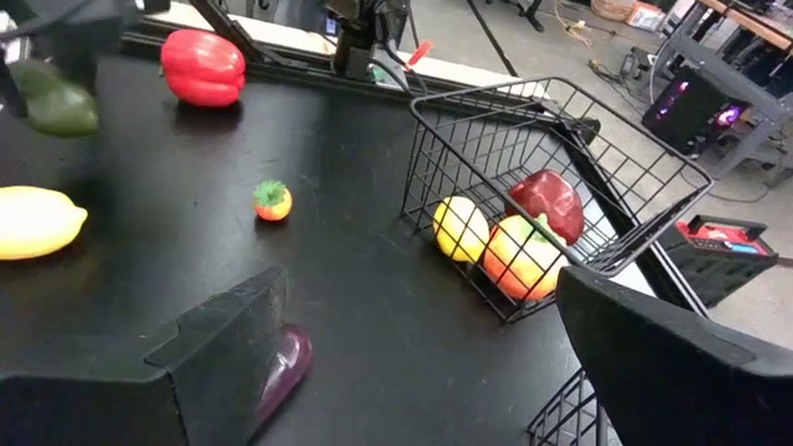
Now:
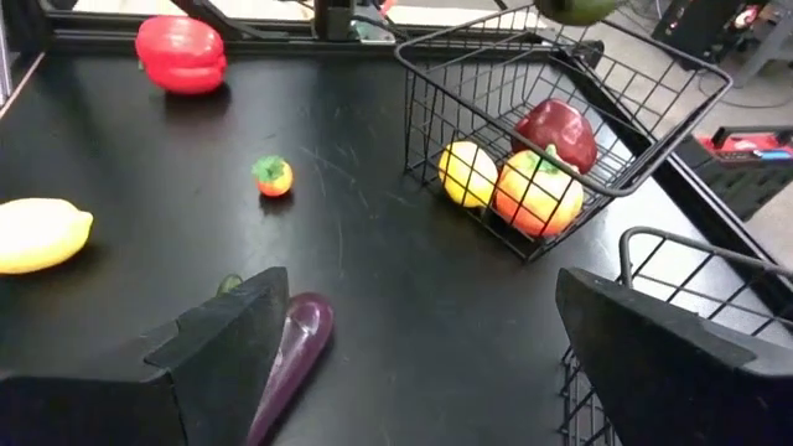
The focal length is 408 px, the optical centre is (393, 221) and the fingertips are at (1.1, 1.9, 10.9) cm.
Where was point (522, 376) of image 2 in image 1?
[487, 438]
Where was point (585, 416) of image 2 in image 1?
out of view
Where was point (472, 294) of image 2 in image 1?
[449, 347]
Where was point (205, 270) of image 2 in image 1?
[191, 285]
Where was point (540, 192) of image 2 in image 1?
[529, 260]
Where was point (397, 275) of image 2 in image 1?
[379, 318]
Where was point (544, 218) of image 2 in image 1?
[528, 285]
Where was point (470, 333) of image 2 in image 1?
[442, 387]
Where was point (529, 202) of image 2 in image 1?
[517, 267]
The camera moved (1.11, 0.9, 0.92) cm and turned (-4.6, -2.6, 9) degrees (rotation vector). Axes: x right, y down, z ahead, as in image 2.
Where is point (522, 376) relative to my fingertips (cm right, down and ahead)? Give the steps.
Same point in image 1: (487, 438)
Lens distortion: small, but the shift is too small to rely on once the turn is undone
Depth by eye ≈ 29.8 cm
Right of the camera = (x - centre x) × depth / focal length = (522 - 393) × 29.8 / 408 = 9.4 cm
Down from the camera = (y - centre y) × depth / focal length = (376 - 221) × 29.8 / 408 = 11.3 cm
From the fingertips = (right, down, depth) - fingertips = (9.4, 11.3, 29.8) - (1.1, 1.9, 10.9) = (8.3, 9.4, 18.9) cm
If I closed now, would that point be between the fingertips? no
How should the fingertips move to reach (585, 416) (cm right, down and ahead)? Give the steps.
Same point in image 1: out of view, so can't triangulate
Depth by eye ≈ 28.4 cm
Right of the camera ≈ 13.5 cm
Down from the camera ≈ 13.8 cm
From the fingertips = (right, down, depth) - fingertips = (13.5, 13.8, 28.4) - (1.1, 1.9, 10.9) = (12.4, 11.9, 17.5) cm
If I closed now, would that point be between the fingertips? no
